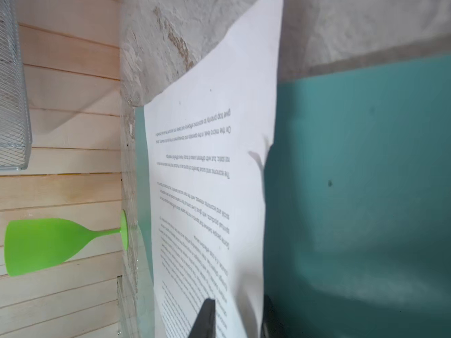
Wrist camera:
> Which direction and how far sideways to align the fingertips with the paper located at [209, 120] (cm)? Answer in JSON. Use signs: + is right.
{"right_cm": -1.0}
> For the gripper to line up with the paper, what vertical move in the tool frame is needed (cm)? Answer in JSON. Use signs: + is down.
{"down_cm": -6.0}
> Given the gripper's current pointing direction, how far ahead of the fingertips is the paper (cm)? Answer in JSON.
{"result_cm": 6.0}
